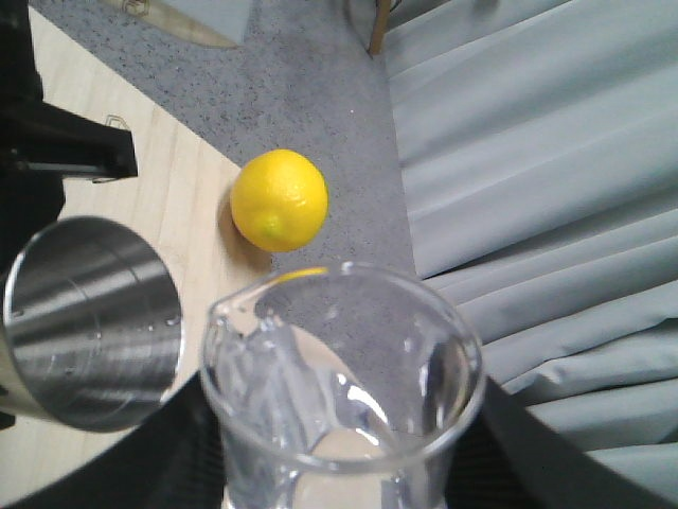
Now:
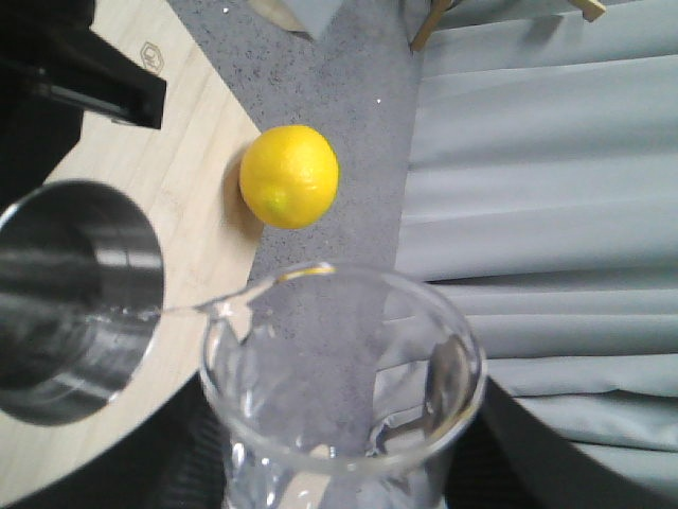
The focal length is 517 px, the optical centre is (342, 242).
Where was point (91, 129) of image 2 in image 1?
[78, 206]
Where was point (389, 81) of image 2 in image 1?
[357, 90]
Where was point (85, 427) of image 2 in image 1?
hidden
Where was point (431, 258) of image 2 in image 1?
[447, 244]
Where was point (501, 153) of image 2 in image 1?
[485, 125]
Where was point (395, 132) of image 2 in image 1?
[377, 135]
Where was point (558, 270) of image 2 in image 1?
[575, 220]
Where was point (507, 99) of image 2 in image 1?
[476, 72]
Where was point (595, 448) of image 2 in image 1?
[664, 382]
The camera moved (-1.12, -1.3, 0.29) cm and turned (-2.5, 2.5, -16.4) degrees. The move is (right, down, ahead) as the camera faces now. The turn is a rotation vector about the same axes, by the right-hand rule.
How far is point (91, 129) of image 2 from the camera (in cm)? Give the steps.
Same point in image 1: (78, 206)
Lens distortion: small
Without the rotation = (78, 206) rotated by (2.5, -2.5, 16.4) degrees = (72, 104)
Parallax in y = 104 - 129 = -25 px
Pixels from centre = 104 - 242 = -138 px
Depth = (focal length × move down - pixels from centre × move ahead) / parallax = (517 × (-1.3) - (-138) × 0.29) / (-25) = (-672.1 - (-40.02)) / (-25) = -632.08 / (-25) = 25.3 cm
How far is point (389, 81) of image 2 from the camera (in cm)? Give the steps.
Same point in image 1: (357, 90)
Lens distortion: small
Without the rotation = (357, 90) rotated by (2.5, -2.5, 16.4) degrees = (381, 73)
Parallax in x = 381 - 389 = -8 px, too small to triangulate
Depth by eye ≈ 71.4 cm
